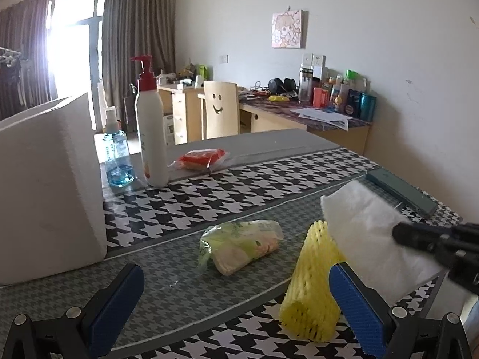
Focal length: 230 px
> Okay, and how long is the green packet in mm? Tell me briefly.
End to end, the green packet spans about 79 millimeters.
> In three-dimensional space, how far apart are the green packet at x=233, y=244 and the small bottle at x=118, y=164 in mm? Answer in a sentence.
As the crow flies, the green packet at x=233, y=244 to the small bottle at x=118, y=164 is 232 millimeters.
